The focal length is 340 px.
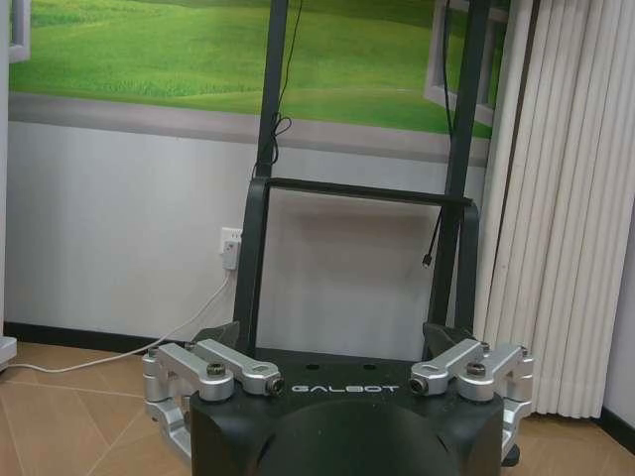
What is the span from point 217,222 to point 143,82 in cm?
41.3

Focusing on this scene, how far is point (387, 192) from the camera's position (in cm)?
71.0

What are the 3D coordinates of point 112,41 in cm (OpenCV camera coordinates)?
(-52.7, -47.3, 88.8)

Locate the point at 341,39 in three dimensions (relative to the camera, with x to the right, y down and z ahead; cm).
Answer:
(6.9, -47.3, 88.2)

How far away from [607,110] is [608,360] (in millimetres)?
611

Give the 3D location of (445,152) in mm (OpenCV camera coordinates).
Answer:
(347, -188, 910)

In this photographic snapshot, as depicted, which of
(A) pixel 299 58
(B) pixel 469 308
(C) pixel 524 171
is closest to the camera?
(B) pixel 469 308

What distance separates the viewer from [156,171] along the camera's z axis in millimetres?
920

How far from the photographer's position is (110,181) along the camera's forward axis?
3.032 ft

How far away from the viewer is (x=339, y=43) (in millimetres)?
884

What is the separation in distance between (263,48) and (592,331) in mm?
1082

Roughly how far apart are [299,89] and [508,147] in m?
0.533

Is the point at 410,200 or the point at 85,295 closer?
the point at 410,200

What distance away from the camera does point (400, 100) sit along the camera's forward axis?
89.8 cm

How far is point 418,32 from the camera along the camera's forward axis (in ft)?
2.885

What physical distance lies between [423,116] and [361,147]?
0.179 m

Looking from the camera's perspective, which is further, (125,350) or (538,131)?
(125,350)

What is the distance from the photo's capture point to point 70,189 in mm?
927

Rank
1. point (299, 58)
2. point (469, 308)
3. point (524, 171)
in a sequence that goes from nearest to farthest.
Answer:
point (469, 308)
point (524, 171)
point (299, 58)

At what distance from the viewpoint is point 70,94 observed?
0.902 metres

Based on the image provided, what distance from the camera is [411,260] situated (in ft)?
3.080

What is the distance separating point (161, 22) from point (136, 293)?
724 millimetres

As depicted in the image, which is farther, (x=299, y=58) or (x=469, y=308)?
(x=299, y=58)
